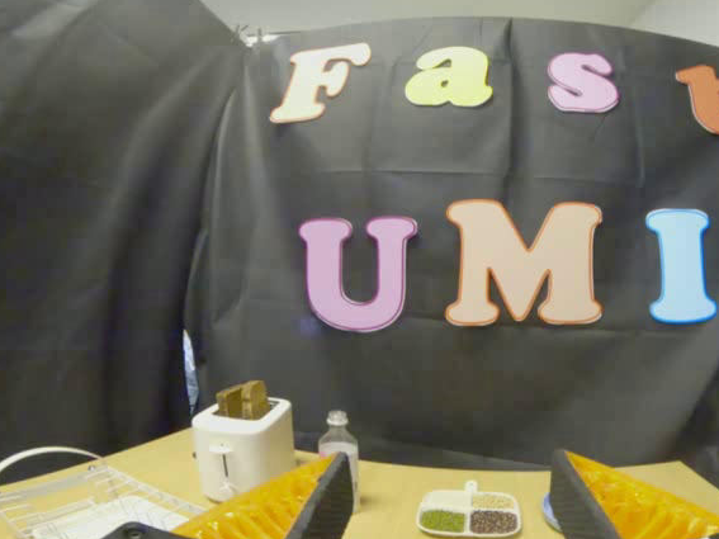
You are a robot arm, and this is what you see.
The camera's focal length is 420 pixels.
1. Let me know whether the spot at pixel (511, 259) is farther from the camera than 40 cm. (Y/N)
Y.
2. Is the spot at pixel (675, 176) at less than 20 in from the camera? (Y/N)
N.
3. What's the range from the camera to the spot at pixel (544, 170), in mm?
926 mm.
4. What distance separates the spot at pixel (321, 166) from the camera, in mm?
1118 mm.
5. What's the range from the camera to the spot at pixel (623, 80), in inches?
35.8 in.
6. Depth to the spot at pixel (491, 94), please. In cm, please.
101.3 cm.
